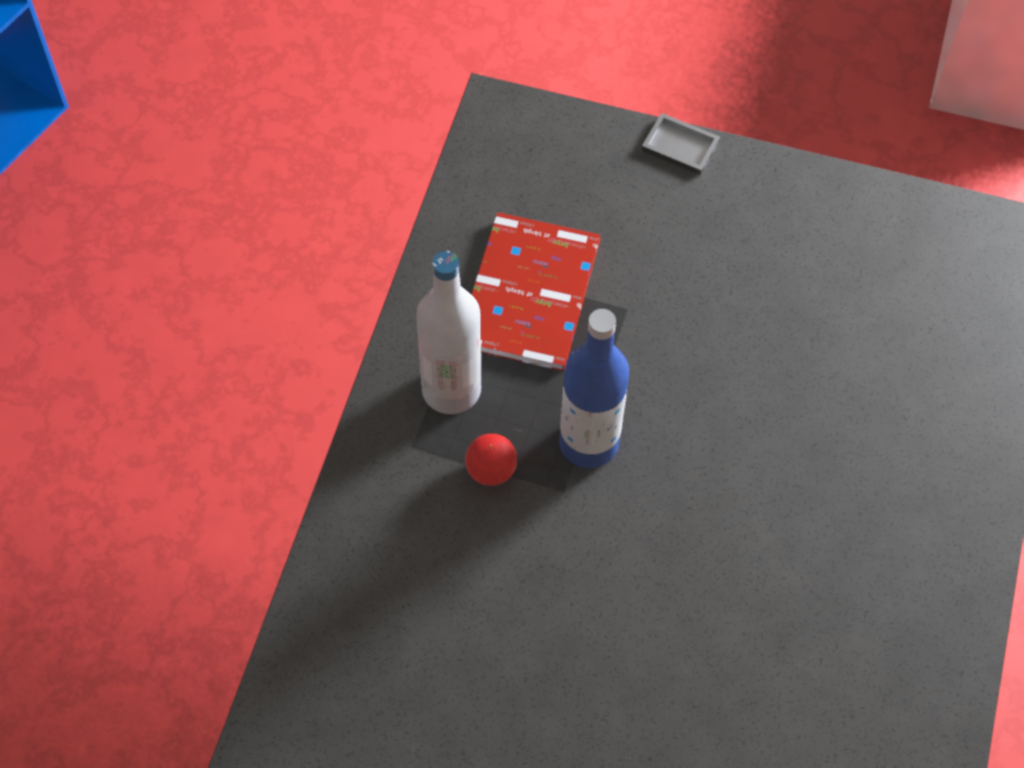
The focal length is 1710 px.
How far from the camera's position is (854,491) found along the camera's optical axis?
7.054ft

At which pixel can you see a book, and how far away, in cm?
(533, 289), 226.8 cm

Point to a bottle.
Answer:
[594, 396]

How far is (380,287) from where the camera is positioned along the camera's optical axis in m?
3.013

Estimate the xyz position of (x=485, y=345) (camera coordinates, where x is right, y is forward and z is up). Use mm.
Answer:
(-34, 2226, 50)

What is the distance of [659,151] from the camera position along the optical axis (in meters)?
2.382

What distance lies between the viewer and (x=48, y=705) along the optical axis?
2.645m

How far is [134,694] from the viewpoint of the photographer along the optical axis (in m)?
2.655

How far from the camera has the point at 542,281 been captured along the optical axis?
2.274 m

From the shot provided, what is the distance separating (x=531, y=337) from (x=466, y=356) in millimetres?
177

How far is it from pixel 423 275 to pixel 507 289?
0.118 meters

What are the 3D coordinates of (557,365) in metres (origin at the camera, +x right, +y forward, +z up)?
(0.059, 2.222, 0.024)

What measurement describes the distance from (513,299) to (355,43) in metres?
1.188

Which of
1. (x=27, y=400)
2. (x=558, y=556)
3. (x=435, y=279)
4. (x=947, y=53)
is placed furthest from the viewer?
(x=947, y=53)

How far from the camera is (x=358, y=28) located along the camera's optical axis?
3.292m

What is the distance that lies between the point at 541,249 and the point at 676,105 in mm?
1012

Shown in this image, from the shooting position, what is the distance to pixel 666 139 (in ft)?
7.890

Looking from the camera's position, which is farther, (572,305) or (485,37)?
(485,37)

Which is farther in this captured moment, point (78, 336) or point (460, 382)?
point (78, 336)
